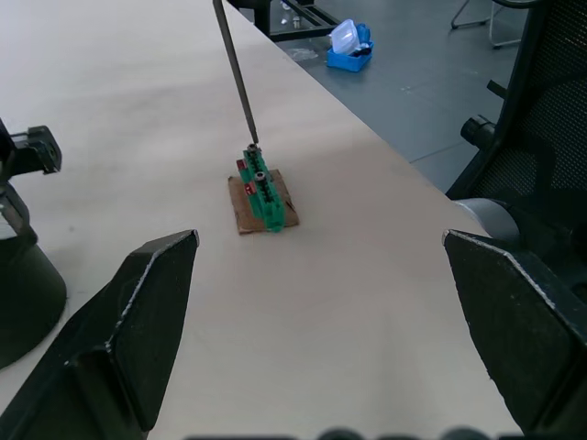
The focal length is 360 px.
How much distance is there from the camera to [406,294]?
0.143m

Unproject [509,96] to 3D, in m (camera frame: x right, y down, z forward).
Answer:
(0.272, -0.153, 0.446)

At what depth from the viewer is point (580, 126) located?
0.392 meters

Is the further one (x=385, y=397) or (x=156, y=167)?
(x=156, y=167)

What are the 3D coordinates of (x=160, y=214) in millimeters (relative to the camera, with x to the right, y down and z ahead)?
(-64, -2, 176)

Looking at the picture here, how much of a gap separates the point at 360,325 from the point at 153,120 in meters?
0.186

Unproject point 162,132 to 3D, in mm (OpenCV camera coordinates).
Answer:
(-81, -54, 226)

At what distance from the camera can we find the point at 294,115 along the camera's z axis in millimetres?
238

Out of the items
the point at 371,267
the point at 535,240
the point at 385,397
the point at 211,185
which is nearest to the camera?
the point at 385,397

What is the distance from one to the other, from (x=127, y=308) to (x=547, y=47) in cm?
48.3

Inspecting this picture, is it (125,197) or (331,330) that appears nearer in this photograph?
(331,330)

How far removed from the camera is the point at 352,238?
6.44 inches

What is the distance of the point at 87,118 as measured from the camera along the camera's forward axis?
239 millimetres

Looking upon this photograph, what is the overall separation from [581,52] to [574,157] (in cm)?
11.3

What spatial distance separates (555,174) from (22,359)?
1.729ft

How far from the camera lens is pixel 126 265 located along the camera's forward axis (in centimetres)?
7.1

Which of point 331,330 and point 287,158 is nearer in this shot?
point 331,330

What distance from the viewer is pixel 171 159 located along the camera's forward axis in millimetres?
206

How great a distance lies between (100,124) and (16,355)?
158 mm

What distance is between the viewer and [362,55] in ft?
5.467

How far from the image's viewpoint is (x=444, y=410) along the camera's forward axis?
113mm

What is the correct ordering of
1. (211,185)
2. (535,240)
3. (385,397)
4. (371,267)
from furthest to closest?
(535,240)
(211,185)
(371,267)
(385,397)

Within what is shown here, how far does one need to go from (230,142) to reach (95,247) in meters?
0.096
